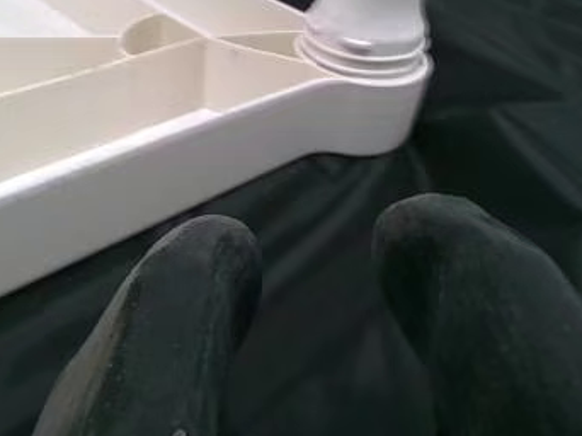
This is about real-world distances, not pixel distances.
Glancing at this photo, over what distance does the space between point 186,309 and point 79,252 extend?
148mm

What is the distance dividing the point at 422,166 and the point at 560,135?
0.276ft

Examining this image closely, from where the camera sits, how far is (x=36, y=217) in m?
0.19

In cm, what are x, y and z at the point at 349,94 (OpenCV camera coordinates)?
(2.2, -4.7, 25.9)

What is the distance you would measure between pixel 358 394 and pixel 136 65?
14.6cm

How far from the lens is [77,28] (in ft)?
1.11

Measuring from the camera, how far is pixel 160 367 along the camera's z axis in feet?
0.21

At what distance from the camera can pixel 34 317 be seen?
186mm

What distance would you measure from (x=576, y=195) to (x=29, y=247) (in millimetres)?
204

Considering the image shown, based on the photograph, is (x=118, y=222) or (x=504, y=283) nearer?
(x=504, y=283)

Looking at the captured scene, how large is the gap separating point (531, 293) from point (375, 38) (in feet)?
0.66

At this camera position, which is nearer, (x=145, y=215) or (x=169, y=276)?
(x=169, y=276)

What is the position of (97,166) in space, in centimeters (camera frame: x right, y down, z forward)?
(-5.6, -1.5, 19.6)

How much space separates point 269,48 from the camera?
0.28 meters

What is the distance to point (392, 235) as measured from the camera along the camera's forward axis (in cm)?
9.6

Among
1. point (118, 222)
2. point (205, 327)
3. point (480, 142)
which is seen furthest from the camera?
point (480, 142)

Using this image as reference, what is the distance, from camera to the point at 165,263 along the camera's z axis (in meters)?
0.08

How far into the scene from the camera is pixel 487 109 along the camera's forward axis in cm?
32.6

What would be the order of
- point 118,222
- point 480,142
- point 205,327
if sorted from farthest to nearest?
point 480,142, point 118,222, point 205,327

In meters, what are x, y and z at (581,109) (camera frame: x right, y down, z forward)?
(0.144, -0.054, 0.343)

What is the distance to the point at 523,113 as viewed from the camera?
0.33 metres

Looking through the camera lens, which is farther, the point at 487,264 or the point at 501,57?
the point at 501,57
